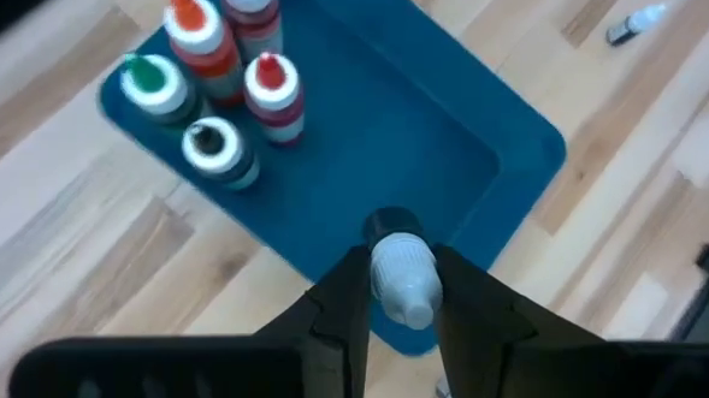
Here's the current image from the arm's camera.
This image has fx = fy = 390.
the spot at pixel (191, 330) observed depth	28.6 cm
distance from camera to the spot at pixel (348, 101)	31.7 cm
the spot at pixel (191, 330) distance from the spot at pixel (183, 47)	19.4 cm
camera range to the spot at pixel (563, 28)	35.2 cm
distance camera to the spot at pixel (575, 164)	34.1 cm
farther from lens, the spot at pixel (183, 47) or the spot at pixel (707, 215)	the spot at pixel (707, 215)
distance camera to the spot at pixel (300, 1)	31.8 cm
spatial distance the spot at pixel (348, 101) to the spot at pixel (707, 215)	35.9 cm
